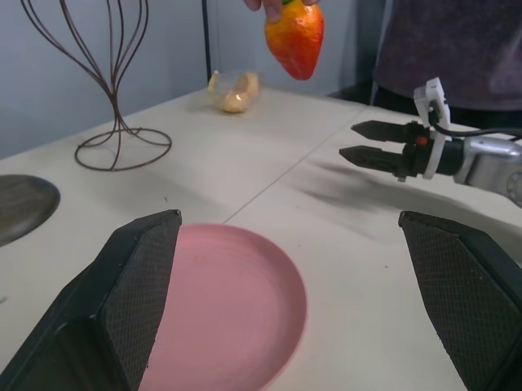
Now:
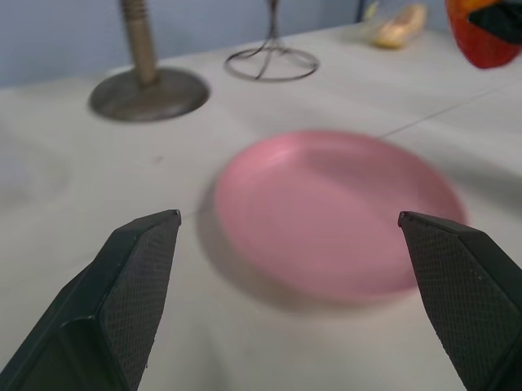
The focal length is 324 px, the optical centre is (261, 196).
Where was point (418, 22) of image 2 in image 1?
[254, 86]
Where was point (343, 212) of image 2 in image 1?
[209, 308]
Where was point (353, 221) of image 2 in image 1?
[219, 316]
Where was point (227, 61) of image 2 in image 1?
[77, 152]
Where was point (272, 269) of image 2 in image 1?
out of view
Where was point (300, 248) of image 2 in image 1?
[172, 364]
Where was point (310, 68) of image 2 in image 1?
[165, 147]
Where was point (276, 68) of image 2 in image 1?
[129, 152]
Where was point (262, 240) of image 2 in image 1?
hidden
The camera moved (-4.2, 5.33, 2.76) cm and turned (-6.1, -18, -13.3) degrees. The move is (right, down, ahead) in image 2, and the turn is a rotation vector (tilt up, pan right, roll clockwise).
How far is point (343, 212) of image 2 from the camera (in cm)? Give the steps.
In image 1: (209, 308)
Lens distortion: small
With the camera's turn undone = (209, 308) rotated by (6.1, 18, 13.3) degrees = (291, 267)
Parallax in y = 267 - 212 = 55 px
Pixels from centre = 267 - 196 = 71 px
Depth = (focal length * move down - pixels from centre * move ahead) / parallax = (324 * 5.33 - 71 * 2.76) / 55 = (1726.92 - 195.96) / 55 = 1530.96 / 55 = 27.8 cm
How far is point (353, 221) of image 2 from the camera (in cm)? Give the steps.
In image 1: (219, 316)
Lens distortion: small
With the camera's turn undone = (219, 316) rotated by (6.1, 18, 13.3) degrees = (299, 277)
Parallax in y = 277 - 221 = 56 px
Pixels from centre = 277 - 196 = 81 px
Depth = (focal length * move down - pixels from centre * move ahead) / parallax = (324 * 5.33 - 81 * 2.76) / 56 = (1726.92 - 223.56) / 56 = 1503.36 / 56 = 26.8 cm
